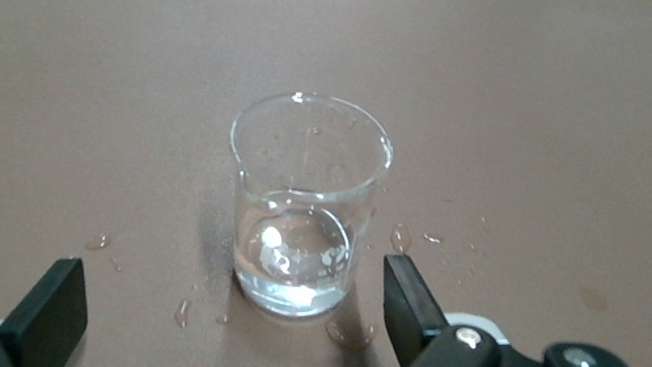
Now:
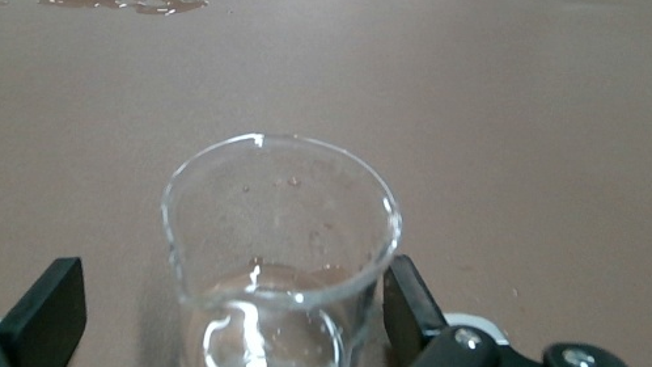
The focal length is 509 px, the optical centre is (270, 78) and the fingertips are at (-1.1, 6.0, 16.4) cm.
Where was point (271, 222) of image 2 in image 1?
[296, 161]
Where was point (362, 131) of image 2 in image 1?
[372, 96]
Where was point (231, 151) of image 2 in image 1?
[265, 106]
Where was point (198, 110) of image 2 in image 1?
[232, 73]
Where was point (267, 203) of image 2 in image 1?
[293, 148]
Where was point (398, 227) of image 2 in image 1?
[390, 154]
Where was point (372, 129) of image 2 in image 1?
[381, 90]
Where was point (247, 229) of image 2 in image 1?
[278, 166]
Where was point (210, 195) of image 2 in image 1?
[247, 141]
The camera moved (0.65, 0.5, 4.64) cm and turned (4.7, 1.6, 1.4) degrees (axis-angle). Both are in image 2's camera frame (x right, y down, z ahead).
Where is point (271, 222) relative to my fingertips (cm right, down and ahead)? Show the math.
In image 1: (296, 161)
Lens distortion: small
Corrected for the turn = (296, 161) rotated by (-4.7, -1.6, -1.4) degrees = (285, 204)
Disparity in y = 204 - 222 = -18 px
Pixels from centre = 204 - 78 = 126 px
Depth = (focal length * move down - pixels from centre * move ahead) / disparity = (509 * 0.5 - 126 * 4.64) / (-18) = (254.5 - 584.64) / (-18) = -330.14 / (-18) = 18.3 cm
Right of the camera = (x - centre x) * depth / focal length = (271 - 270) * 18.3 / 509 = 0.0 cm
Down from the camera = (y - centre y) * depth / focal length = (222 - 78) * 18.3 / 509 = 5.2 cm
Offset = (right, down, depth) - fingertips = (0.0, 5.2, 18.3) - (-1.1, 6.0, 16.4) = (1.1, -0.8, 1.9) cm
Would closing now pinch that exact spot? no
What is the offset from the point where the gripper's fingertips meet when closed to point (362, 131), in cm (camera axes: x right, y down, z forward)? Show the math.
In image 1: (372, 96)
Lens distortion: small
Corrected for the turn = (372, 96) rotated by (-4.7, -1.6, -1.4) degrees = (359, 135)
Disparity in y = 135 - 131 = 4 px, too small to triangulate
Depth by eye: about 24.7 cm
Right of the camera = (x - centre x) * depth / focal length = (362 - 270) * 24.7 / 509 = 4.5 cm
Down from the camera = (y - centre y) * depth / focal length = (131 - 78) * 24.7 / 509 = 2.6 cm
Offset = (right, down, depth) - fingertips = (4.5, 2.6, 24.7) - (-1.1, 6.0, 16.4) = (5.6, -3.4, 8.3) cm
Would closing now pinch that exact spot? no
